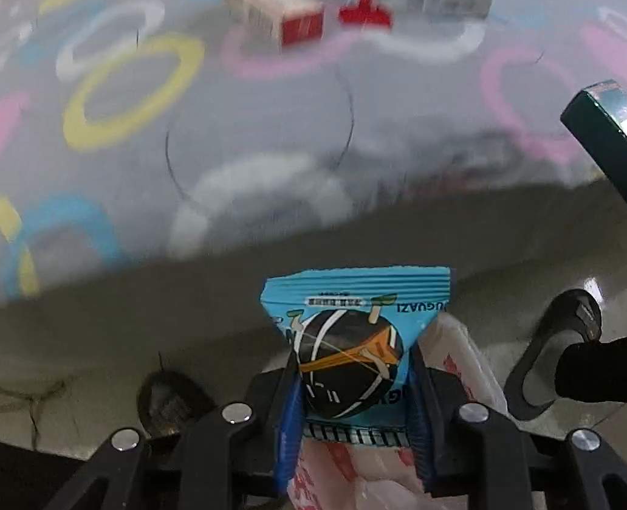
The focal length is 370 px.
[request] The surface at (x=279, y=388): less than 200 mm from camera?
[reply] yep
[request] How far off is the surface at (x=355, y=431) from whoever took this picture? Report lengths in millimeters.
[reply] 97 mm
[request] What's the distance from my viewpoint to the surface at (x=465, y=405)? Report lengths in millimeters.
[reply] 76 mm
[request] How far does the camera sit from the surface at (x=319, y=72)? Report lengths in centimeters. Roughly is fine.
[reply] 21 cm
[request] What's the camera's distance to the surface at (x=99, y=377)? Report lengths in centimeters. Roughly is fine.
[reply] 57 cm
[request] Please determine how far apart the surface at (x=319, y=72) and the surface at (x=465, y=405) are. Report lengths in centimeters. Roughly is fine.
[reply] 20 cm
